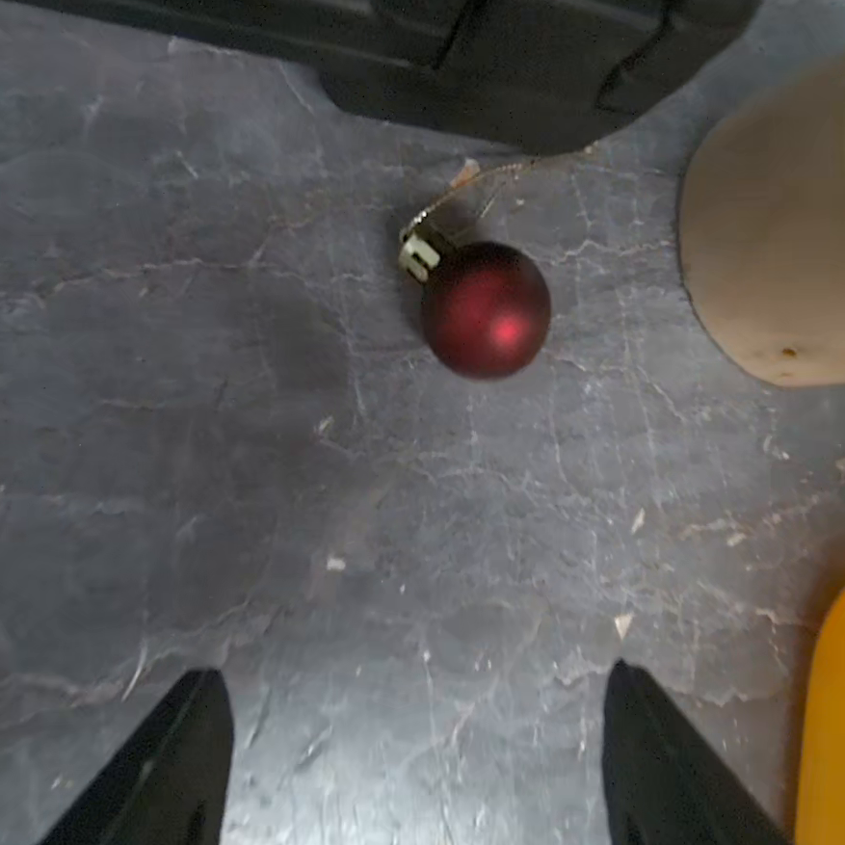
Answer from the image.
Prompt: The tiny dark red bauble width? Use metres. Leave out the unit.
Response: 0.027

